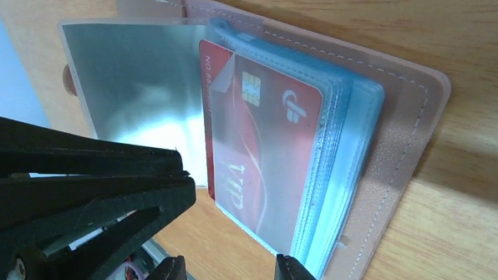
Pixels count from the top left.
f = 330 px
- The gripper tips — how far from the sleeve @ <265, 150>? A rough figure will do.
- 5 cm
